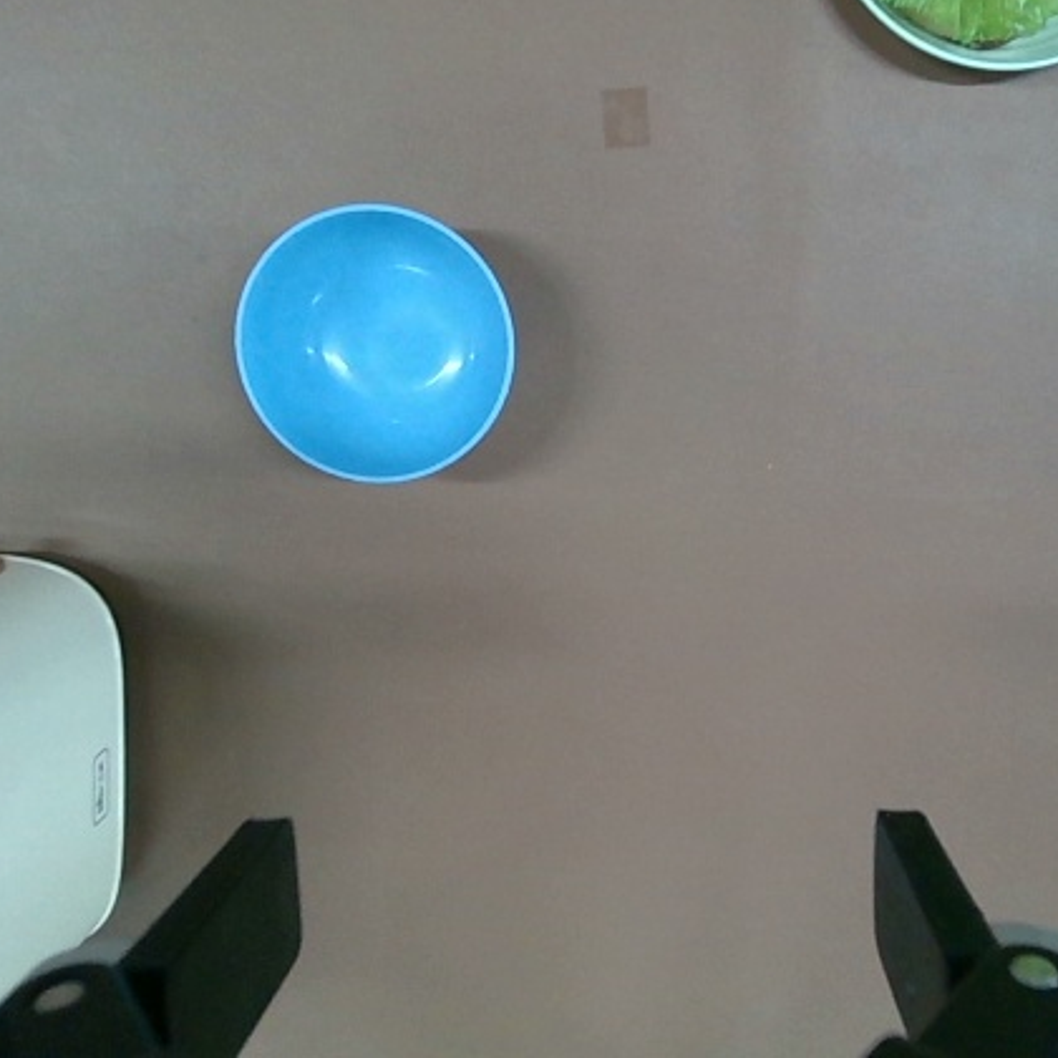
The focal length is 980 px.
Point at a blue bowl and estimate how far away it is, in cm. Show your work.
Location: (374, 316)
Opposite edges: (235, 343), (512, 343)
Size in the image = 512 - 235 = 277 px
Physical size ≈ 13.4 cm
Depth = focal length * physical size / size in the image = 980 * 13.4 / 277 = 47.4 cm
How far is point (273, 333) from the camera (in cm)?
49.0
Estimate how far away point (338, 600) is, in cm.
55.1
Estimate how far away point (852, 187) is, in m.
0.520
